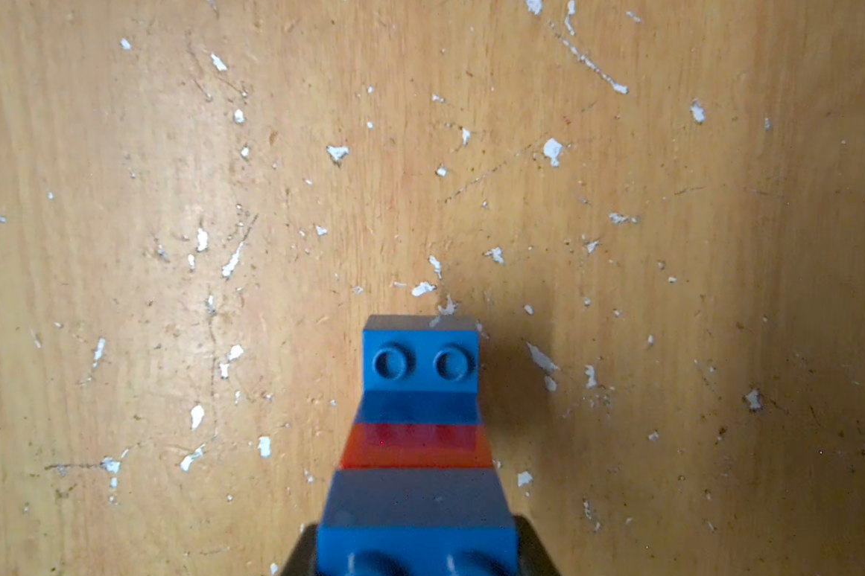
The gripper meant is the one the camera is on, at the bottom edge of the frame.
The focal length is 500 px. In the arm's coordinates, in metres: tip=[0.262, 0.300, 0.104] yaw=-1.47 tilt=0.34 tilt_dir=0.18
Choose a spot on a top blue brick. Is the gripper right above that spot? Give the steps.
Top blue brick: at (418, 353)
Where the gripper would land: (403, 549)
Gap right in the picture ~ 0.003 m
Gap up in the picture ~ 0.025 m
Picture right, in the arm's axes = (cos(yaw), sin(yaw)) = (cos(-1.47), sin(-1.47)) = (0.101, -0.995)
Picture up, in the arm's axes = (-sin(yaw), cos(yaw)) = (0.995, 0.101)
Move = gap right * picture right + gap up * picture up = 0.003 * (0.101, -0.995) + 0.025 * (0.995, 0.101) = (0.025, 0.000) m
Goal = tip + move = (0.262, 0.300) + (0.025, 0.000) = (0.287, 0.300) m
Length of the move = sqrt(0.025**2 + 0.000**2) = 0.025 m
Lined up (within 0.02 m)? 0.025 >= 0.02, so no
